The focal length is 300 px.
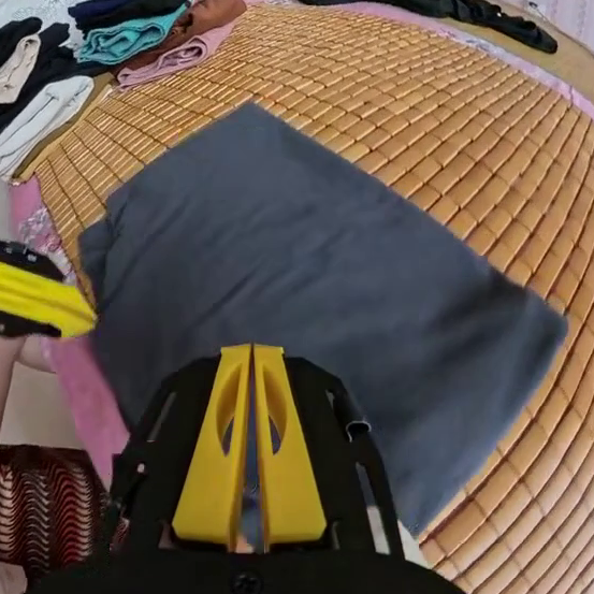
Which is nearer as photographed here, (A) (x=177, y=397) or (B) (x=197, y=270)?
(A) (x=177, y=397)

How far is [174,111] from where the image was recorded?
42.4 cm

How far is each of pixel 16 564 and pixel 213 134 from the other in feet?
2.027

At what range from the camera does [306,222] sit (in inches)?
10.74

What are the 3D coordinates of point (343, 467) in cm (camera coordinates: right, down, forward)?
(1.3, 4.2, 6.8)

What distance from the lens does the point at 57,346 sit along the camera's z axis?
274mm

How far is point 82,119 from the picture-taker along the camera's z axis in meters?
0.507

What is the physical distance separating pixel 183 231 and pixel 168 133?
0.713ft

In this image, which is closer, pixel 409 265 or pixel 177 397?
pixel 177 397

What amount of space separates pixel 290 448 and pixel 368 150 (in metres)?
0.338

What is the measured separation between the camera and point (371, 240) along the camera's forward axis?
0.259m

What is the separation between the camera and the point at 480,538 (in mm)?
153

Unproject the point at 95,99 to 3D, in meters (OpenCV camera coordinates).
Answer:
(-0.419, -0.467, 0.507)

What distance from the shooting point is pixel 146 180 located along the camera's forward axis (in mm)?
333

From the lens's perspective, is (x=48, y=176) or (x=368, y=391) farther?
(x=48, y=176)

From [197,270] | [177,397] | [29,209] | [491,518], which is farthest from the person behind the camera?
[29,209]

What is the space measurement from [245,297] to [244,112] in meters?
0.262

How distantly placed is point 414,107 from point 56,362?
0.554 metres

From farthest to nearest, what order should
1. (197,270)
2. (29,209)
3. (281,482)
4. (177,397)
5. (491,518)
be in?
(29,209)
(197,270)
(491,518)
(177,397)
(281,482)

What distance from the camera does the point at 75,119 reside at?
0.494m

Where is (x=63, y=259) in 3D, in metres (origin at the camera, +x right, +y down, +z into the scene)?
(-0.298, -0.062, 0.318)

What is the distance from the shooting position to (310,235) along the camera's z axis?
26.6cm

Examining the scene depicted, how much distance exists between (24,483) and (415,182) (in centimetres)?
62.9
